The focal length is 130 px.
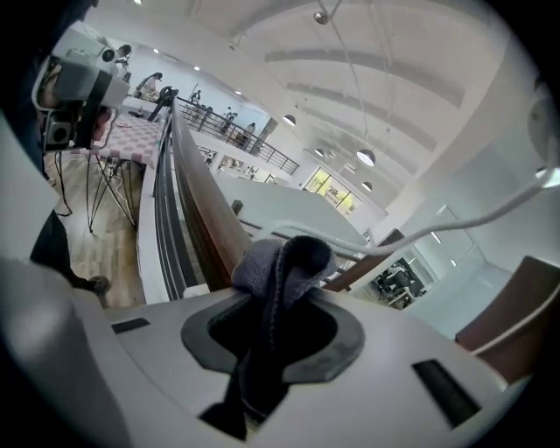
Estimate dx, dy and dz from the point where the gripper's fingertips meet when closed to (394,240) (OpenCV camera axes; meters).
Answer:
(1.061, 0.119, 0.863)

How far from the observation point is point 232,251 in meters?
0.15

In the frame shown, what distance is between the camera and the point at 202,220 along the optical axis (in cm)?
16.0

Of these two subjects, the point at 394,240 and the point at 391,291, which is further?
the point at 391,291

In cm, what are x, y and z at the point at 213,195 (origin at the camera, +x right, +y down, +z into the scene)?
(-10.8, -4.3, 21.0)

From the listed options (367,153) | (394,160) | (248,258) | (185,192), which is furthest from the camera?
(394,160)

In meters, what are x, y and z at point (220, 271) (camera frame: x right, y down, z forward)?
(-0.063, 0.056, 0.136)

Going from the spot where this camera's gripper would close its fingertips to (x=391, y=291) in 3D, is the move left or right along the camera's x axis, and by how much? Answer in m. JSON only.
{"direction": "right", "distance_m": 3.238}

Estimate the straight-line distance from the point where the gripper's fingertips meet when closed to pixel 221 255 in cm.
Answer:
6.7

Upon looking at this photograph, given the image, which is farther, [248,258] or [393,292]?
[393,292]

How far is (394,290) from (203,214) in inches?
185.57

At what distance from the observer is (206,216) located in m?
0.17

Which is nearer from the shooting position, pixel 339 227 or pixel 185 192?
pixel 185 192

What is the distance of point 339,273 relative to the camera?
1.37 meters

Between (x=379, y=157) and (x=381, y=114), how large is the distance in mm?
2006

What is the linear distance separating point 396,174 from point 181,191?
6.08 m

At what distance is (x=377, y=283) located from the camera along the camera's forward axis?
3.34 meters

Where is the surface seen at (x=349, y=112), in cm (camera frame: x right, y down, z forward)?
(220.5, -334.4, 309.7)

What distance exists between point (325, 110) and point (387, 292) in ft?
20.42

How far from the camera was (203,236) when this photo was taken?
15.4cm

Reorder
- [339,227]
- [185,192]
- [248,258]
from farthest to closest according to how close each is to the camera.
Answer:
1. [339,227]
2. [185,192]
3. [248,258]

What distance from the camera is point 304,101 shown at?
13.050 ft

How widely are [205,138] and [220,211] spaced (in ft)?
18.54

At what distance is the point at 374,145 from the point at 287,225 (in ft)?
17.75

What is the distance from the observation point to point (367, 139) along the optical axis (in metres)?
3.62

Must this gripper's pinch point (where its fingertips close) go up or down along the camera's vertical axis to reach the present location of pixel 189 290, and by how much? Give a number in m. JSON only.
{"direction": "down", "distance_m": 0.098}

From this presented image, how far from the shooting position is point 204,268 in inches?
5.80
